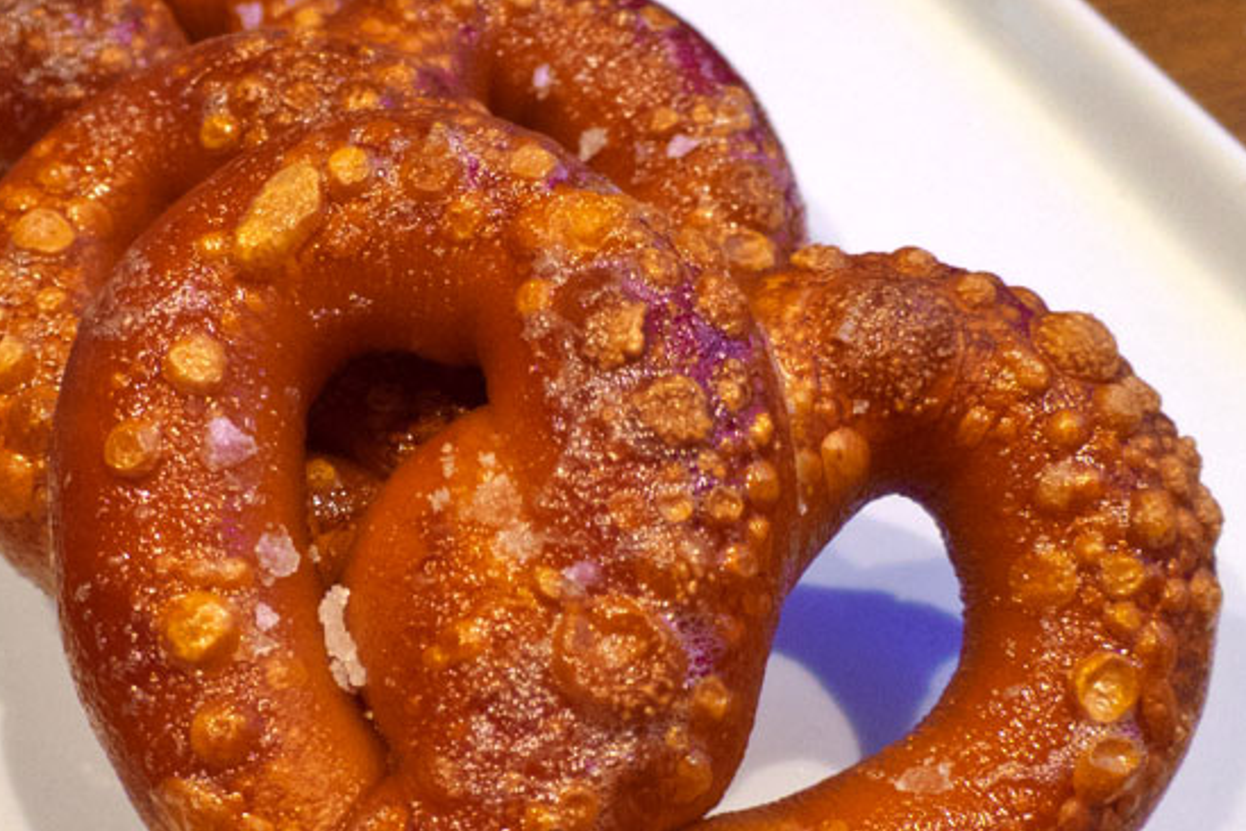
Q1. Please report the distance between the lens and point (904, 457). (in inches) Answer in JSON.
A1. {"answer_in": 10.3}

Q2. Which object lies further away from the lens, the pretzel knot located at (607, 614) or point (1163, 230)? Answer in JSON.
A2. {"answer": "point (1163, 230)"}

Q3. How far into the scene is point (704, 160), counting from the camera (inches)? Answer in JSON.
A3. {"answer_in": 11.6}

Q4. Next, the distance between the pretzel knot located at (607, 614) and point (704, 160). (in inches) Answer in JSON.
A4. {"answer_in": 3.1}

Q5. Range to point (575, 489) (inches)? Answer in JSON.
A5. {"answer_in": 9.4}

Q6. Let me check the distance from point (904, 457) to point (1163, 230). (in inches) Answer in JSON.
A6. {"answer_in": 3.3}

